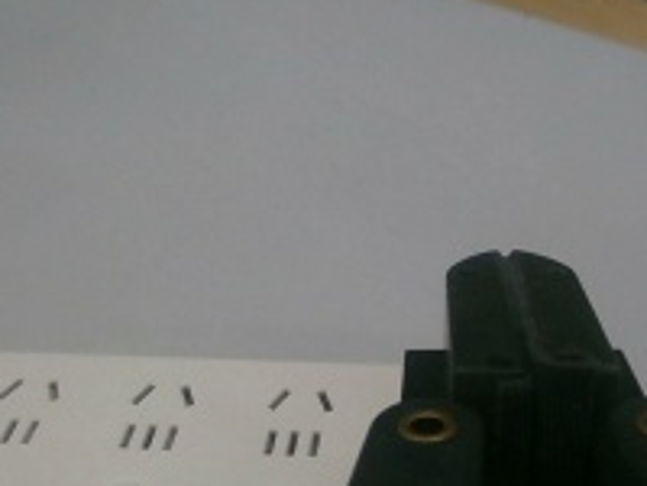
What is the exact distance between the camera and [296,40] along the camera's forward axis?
1.441 feet

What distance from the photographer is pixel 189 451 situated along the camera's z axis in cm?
20.7

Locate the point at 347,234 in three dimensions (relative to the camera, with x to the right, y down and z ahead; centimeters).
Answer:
(1.2, -0.3, 30.8)

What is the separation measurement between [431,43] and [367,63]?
0.043 meters

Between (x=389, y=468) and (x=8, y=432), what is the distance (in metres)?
0.188

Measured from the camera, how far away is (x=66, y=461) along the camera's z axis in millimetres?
210

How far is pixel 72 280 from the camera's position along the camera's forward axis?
310 mm

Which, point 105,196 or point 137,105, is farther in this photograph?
point 137,105

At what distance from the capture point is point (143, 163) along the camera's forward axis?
36.5cm

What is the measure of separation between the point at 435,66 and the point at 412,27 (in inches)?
1.95

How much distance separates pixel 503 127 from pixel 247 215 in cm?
13.5

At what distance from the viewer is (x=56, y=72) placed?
442mm

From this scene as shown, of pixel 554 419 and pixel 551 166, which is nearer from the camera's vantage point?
pixel 554 419

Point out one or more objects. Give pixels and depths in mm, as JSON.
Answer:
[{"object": "power strip", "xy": [118, 474], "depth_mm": 205}]

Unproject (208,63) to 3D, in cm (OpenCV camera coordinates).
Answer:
(-6.5, -10.5, 43.1)

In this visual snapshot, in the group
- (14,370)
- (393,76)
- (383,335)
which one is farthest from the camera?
(393,76)

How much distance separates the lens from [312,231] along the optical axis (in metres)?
0.313

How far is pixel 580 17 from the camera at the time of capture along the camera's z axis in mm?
450
